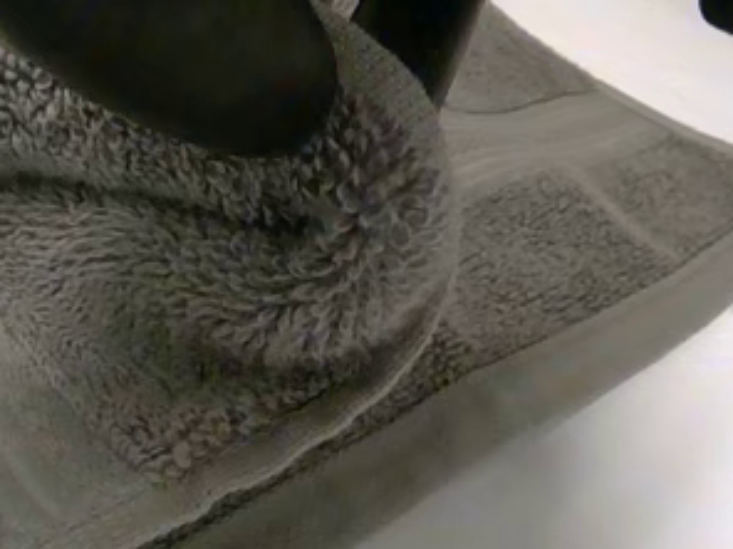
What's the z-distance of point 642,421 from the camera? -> 259 mm
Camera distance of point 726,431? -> 271 mm
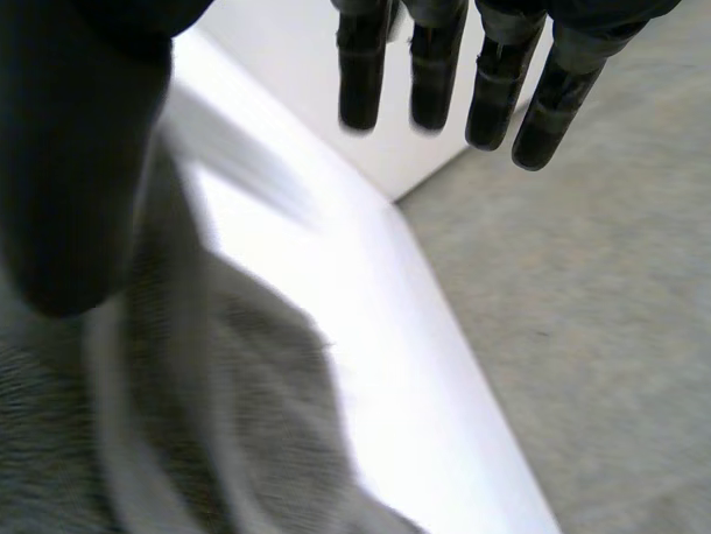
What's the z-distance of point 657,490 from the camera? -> 492 mm
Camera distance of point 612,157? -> 662 mm
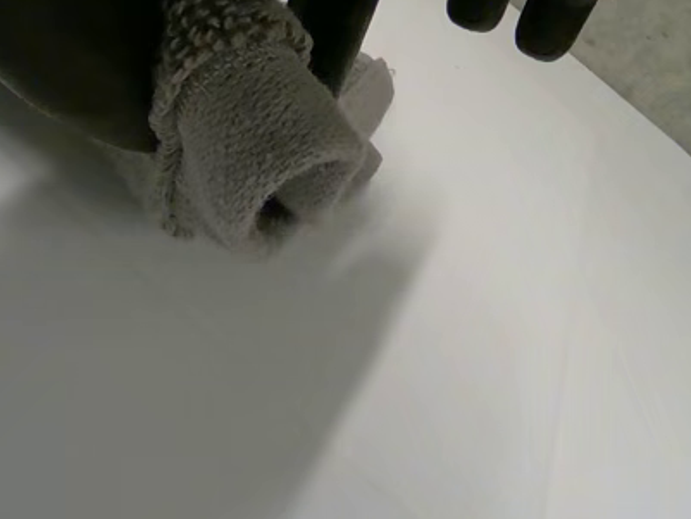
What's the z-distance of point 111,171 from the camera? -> 204 mm
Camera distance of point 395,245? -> 276 mm
